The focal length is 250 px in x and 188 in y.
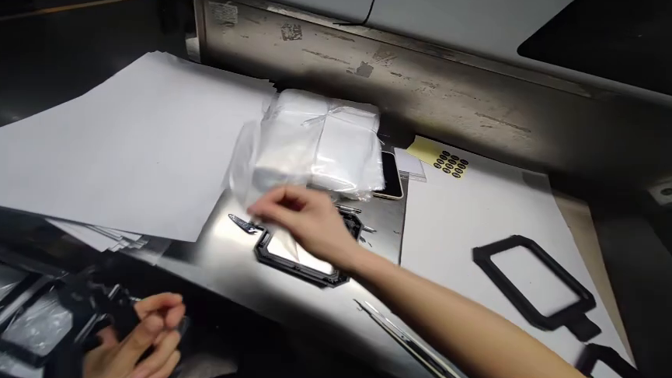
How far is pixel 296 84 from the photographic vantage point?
1.847 ft

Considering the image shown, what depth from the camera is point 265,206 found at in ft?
0.685

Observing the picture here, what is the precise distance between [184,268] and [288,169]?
0.240 m

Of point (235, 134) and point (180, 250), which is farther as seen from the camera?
point (235, 134)

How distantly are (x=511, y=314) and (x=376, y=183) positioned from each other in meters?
0.300

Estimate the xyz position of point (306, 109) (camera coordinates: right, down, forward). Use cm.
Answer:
(-5.6, -21.4, 47.2)

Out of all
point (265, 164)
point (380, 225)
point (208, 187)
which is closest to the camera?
point (208, 187)

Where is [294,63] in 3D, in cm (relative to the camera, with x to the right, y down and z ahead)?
(-9.0, -38.7, 50.9)

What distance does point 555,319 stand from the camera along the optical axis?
0.496 m

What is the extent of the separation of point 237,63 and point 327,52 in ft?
0.787

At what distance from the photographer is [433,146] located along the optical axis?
65.9 centimetres

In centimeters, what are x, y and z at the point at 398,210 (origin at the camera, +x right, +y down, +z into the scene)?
(10.6, 4.7, 50.7)

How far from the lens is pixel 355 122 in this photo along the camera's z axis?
48.5cm

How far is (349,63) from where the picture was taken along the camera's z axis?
49.1 cm

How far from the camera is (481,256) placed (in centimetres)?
50.8

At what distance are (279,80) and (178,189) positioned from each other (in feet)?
1.482

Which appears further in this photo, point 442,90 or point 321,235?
point 442,90

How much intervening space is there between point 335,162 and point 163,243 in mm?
307

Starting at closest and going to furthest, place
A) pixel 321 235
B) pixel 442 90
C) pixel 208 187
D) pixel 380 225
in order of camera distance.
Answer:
1. pixel 321 235
2. pixel 208 187
3. pixel 380 225
4. pixel 442 90

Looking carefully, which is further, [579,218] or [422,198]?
[579,218]

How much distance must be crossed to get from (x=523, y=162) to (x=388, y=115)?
13.29 inches

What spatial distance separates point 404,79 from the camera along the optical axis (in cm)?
51.4

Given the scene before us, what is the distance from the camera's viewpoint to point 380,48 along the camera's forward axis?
45.5cm
